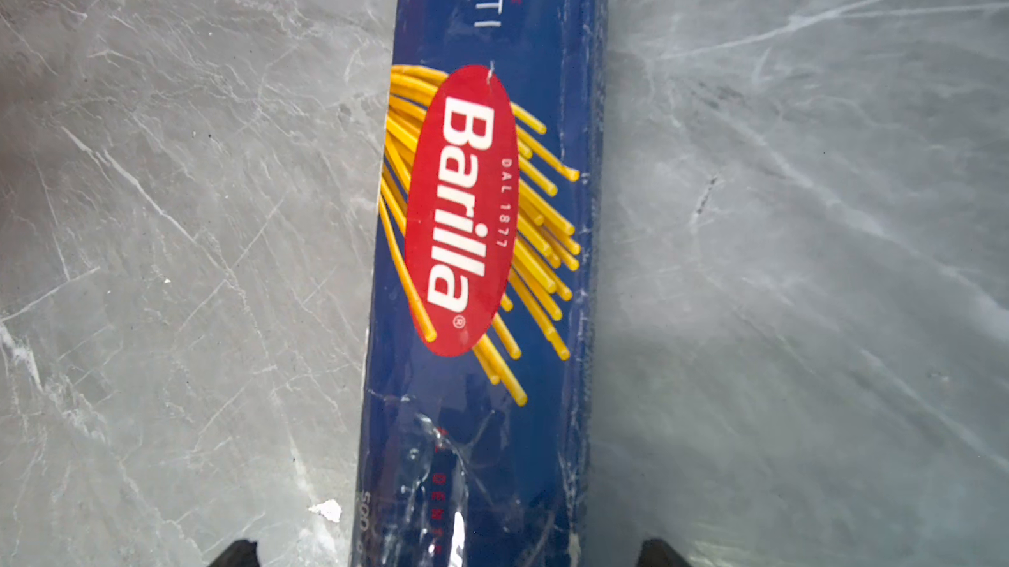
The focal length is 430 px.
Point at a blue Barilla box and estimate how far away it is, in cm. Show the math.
Pixel: (487, 212)
Edges: (370, 322), (592, 334)
Apparent size = sqrt((592 - 370)^2 + (334 - 322)^2) = 222 px
Physical size: about 6.3 cm
Distance = focal length * physical size / apparent size = 430 * 6.3 / 222 = 12.2 cm
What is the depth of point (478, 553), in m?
0.107
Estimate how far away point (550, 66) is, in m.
0.131
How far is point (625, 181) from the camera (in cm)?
15.4
